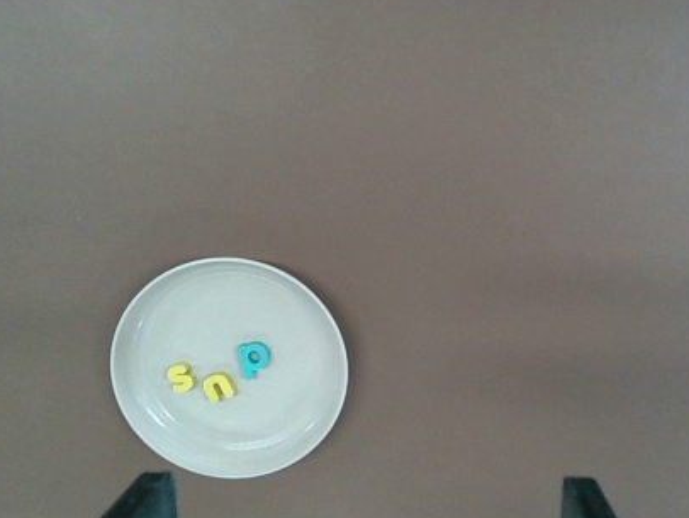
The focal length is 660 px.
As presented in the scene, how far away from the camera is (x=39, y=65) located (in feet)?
1.797

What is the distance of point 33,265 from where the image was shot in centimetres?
58.4

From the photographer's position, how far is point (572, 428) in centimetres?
58.9

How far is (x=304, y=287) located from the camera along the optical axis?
547 mm

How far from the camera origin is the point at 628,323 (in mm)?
565

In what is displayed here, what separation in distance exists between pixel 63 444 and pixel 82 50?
343 millimetres

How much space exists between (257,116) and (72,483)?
1.229 feet

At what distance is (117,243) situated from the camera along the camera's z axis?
1.890ft

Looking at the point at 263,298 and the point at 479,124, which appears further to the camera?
the point at 263,298

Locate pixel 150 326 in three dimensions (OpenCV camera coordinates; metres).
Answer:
(-0.164, 0.058, 0.584)

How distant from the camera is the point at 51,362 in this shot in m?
0.603

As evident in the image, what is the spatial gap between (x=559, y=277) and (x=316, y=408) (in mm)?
243

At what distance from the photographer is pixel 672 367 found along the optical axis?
571 mm

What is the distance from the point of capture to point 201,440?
60.3 centimetres

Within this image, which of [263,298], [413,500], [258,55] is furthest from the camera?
[413,500]

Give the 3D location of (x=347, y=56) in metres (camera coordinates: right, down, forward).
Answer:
(0.003, -0.163, 0.532)

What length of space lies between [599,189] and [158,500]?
48.7 centimetres

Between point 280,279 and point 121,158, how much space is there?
0.536 feet

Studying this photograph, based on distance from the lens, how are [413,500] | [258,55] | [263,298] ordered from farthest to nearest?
[413,500]
[263,298]
[258,55]

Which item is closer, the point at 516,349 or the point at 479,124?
the point at 479,124

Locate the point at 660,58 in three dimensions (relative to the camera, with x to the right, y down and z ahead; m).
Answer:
(0.263, -0.167, 0.517)

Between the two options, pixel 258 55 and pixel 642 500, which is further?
pixel 642 500

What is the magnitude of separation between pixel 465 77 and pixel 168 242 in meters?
0.284
